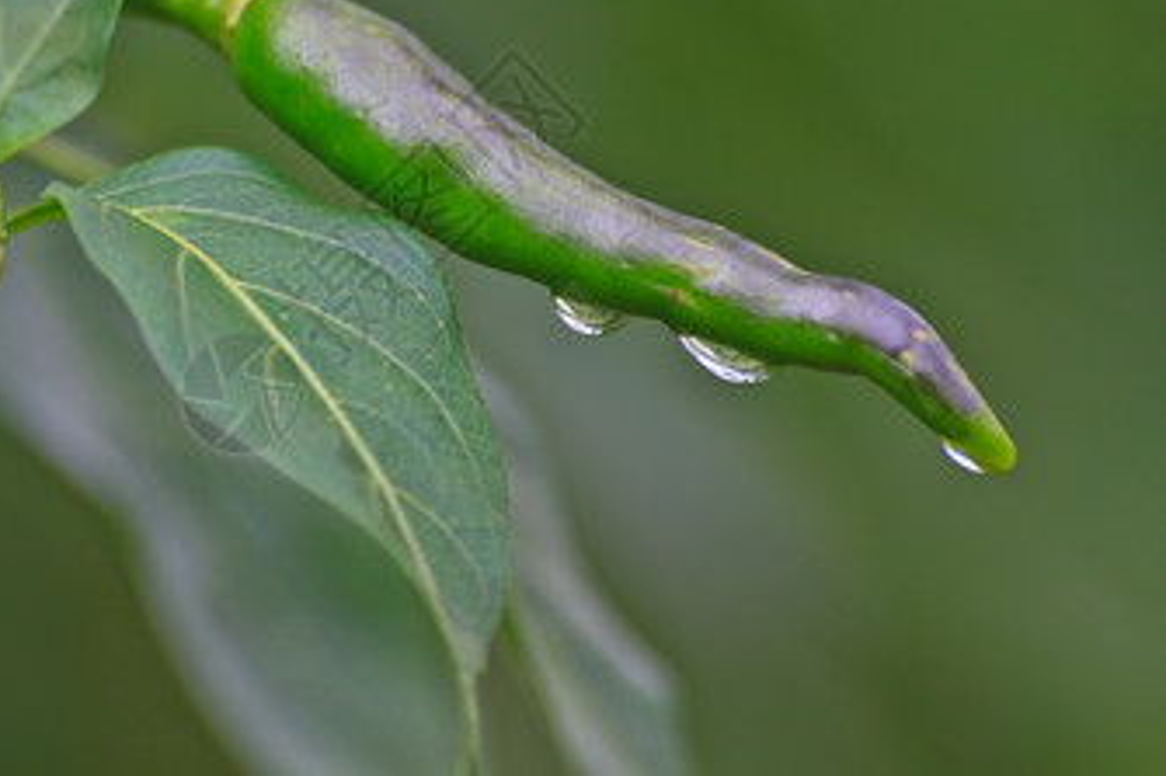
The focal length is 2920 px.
Query: From this vantage point, how far off is the green chili pepper at x=555, y=200 (centimeters)?
Result: I'd estimate 19cm.
Query: Work out how far the green leaf at x=318, y=360 is from the green chili pepper at x=555, y=200. [centimeters]
Result: It's about 2cm.
